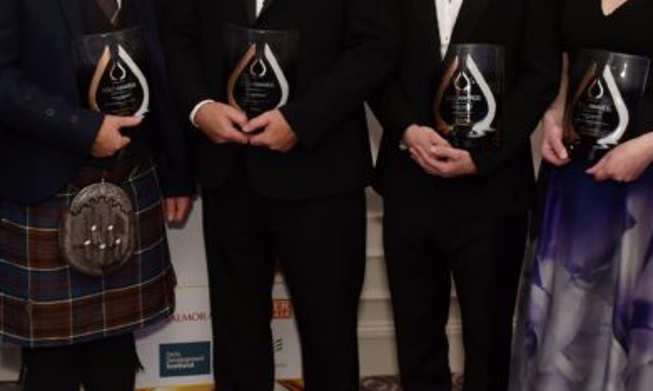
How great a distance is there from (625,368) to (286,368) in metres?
1.20

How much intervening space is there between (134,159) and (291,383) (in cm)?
112

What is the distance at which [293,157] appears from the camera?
2909 millimetres

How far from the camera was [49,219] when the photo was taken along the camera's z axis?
288cm

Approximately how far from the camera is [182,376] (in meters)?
3.59

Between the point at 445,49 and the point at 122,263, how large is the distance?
41.3 inches

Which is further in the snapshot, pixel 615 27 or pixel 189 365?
pixel 189 365

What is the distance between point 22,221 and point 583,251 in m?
1.50

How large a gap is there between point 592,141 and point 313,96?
704 millimetres

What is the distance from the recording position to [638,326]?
2.84 meters

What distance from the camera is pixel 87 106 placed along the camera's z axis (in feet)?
9.01

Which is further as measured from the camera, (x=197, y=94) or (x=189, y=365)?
(x=189, y=365)

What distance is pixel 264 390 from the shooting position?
3246mm

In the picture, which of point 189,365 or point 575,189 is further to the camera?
point 189,365

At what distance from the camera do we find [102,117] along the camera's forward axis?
2731 millimetres

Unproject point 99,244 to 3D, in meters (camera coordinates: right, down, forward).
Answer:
(-0.62, 0.13, 2.89)

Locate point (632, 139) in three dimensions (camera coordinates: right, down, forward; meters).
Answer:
(0.75, -0.14, 2.73)

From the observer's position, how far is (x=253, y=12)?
2.87 meters

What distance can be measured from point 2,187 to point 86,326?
45 cm

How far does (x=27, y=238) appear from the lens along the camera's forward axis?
2.89m

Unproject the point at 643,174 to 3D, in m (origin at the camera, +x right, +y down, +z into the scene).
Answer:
(0.79, -0.06, 2.79)
